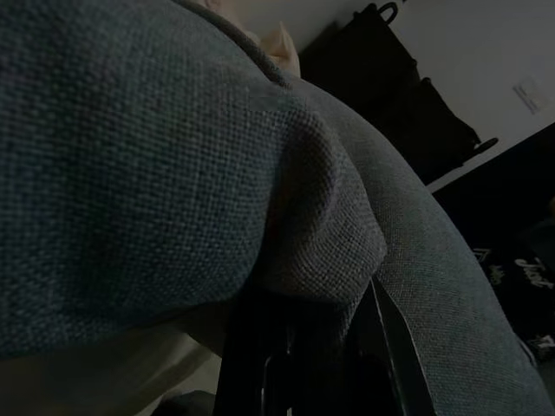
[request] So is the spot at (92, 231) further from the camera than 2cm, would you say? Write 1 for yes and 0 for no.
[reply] 1
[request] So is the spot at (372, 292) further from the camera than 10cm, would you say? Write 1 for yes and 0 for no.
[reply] 0
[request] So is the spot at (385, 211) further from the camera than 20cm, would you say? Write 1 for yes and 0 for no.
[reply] 0
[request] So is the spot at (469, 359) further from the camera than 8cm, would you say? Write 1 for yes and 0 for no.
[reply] 1
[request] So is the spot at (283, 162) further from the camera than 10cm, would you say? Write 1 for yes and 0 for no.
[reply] 0
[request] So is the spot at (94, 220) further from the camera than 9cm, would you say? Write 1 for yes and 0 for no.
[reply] 0
